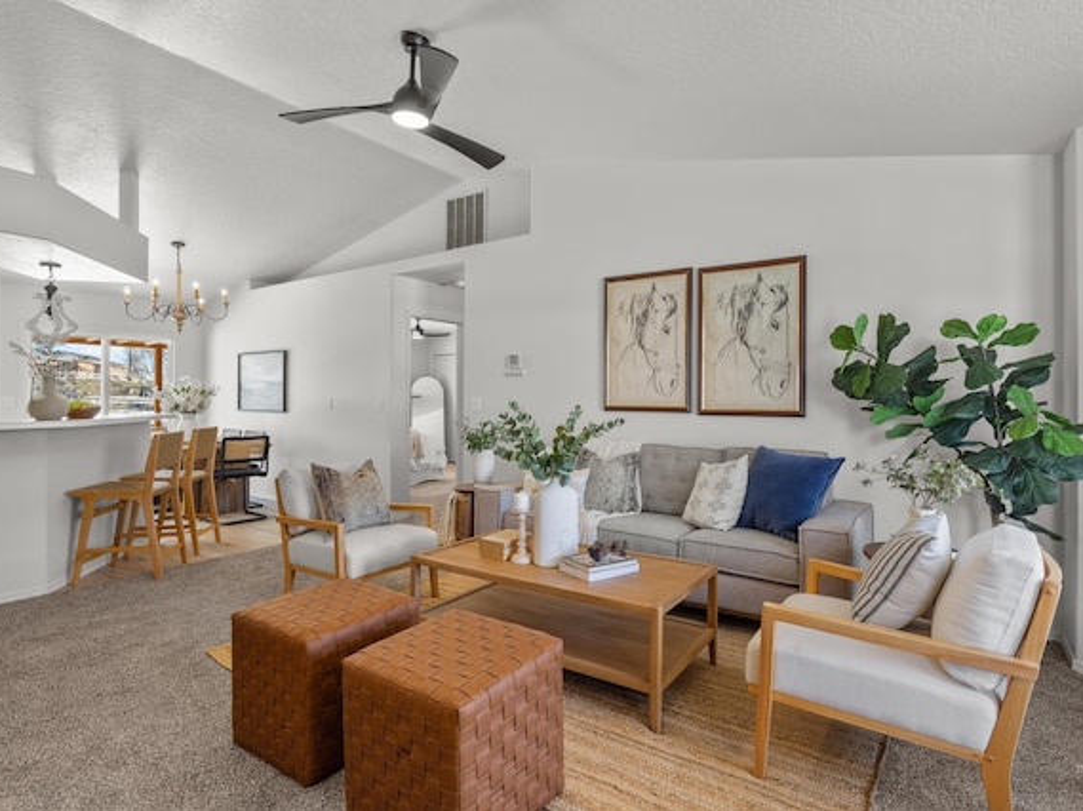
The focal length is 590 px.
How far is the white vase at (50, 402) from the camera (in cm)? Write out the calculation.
Opposite edges: (47, 378), (47, 421)
True size ~ 28.3 cm
Size in the image = 421 - 378 = 43 px
Depth = focal length * true size / size in the image = 590 * 28.3 / 43 = 388.3 cm
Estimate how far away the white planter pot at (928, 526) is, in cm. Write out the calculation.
Opposite edges: (907, 523), (951, 546)
True size ~ 16.6 cm
Size in the image = sqrt((951 - 907)**2 + (546 - 523)**2) = 50 px
Depth = focal length * true size / size in the image = 590 * 16.6 / 50 = 195.9 cm
